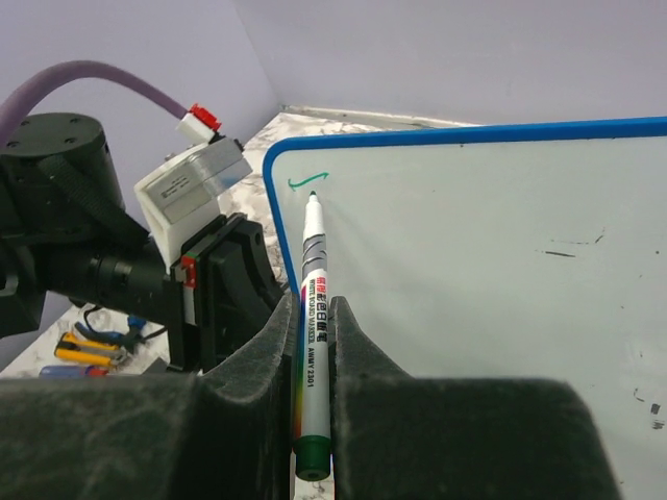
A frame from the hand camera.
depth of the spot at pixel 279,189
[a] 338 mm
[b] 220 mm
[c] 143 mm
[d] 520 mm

[b]

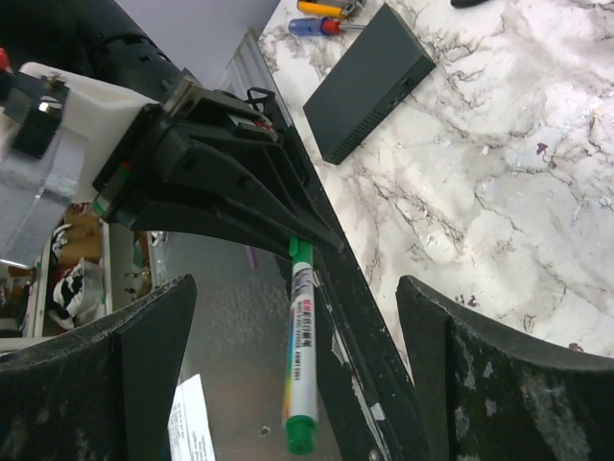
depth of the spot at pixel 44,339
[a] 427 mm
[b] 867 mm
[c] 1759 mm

[c]

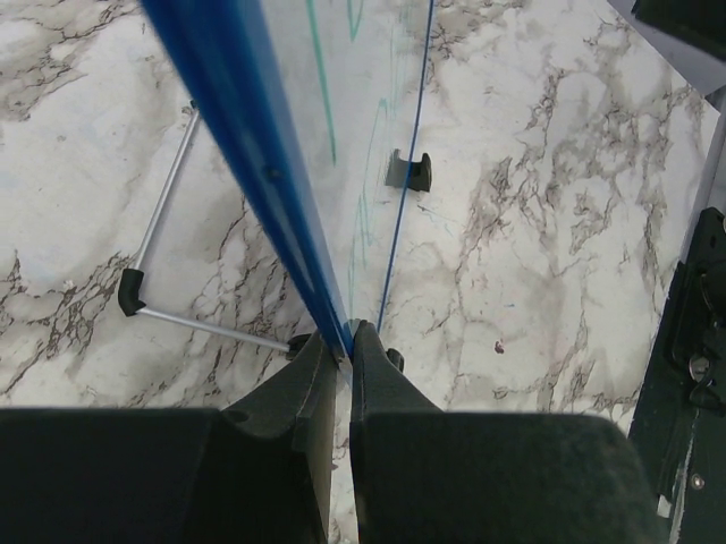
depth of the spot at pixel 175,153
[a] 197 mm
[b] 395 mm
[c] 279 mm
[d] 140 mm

[c]

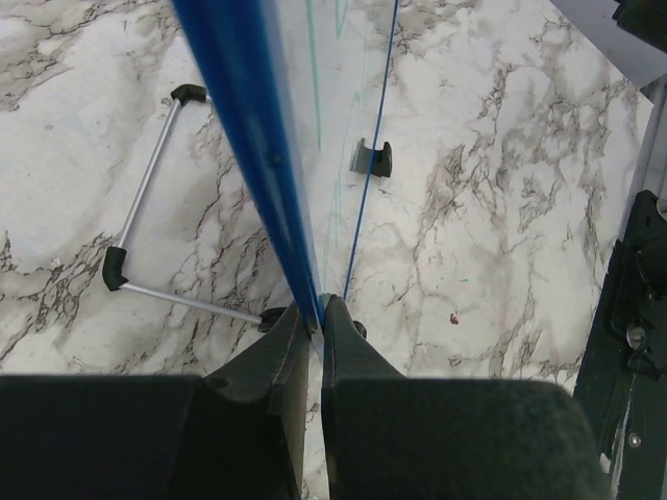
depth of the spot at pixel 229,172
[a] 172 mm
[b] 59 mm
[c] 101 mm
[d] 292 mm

[d]

